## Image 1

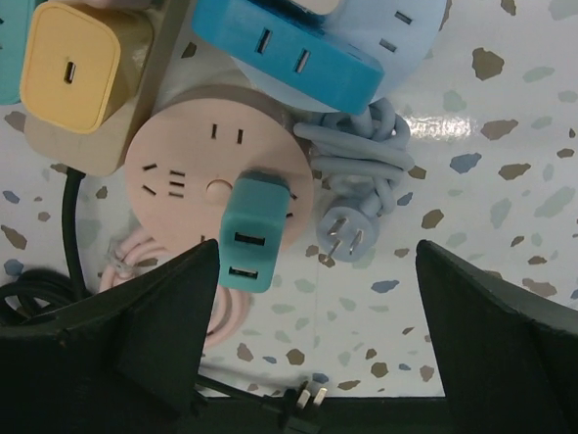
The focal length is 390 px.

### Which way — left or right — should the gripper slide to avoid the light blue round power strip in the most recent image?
Left

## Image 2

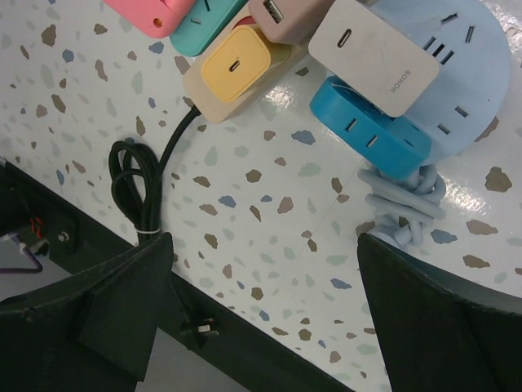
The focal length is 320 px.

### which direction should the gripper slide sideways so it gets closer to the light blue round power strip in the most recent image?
Right

